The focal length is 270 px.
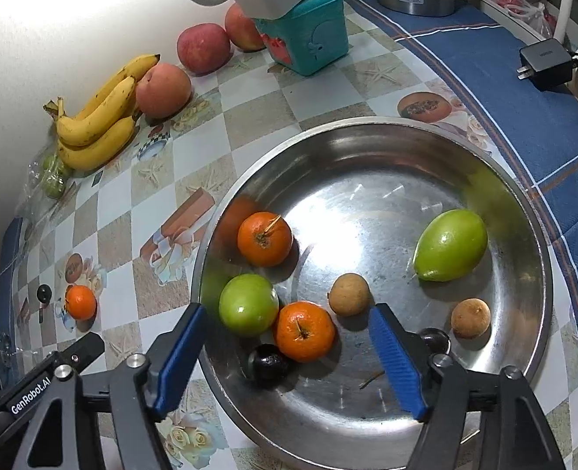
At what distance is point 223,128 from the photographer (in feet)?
0.828

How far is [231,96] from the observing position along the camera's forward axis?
10.59 inches

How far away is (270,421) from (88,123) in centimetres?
39.4

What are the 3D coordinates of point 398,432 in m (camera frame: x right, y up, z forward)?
(0.069, -0.125, 0.125)

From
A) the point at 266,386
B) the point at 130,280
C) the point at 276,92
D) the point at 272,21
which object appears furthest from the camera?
the point at 276,92

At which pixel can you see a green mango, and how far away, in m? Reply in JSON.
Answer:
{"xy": [450, 244], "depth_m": 0.130}

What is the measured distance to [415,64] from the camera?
216mm

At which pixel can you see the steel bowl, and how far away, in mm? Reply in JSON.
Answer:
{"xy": [375, 124], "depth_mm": 169}

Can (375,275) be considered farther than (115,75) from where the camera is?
No

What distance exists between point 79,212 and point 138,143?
13.4cm

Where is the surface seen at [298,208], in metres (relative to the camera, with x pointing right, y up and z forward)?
(0.007, 0.019, 0.199)

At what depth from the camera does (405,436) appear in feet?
0.396

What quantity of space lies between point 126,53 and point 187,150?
0.825ft

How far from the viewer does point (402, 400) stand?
0.065 m

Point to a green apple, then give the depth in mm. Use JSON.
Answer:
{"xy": [248, 305], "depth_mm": 138}

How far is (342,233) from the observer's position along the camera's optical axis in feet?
0.611

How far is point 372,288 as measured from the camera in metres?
0.168

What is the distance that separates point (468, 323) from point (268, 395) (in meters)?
0.134

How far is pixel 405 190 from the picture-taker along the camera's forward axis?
0.591 ft

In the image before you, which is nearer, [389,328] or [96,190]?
[389,328]

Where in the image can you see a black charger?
[545, 61]

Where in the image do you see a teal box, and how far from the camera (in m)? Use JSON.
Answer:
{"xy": [310, 37], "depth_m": 0.204}
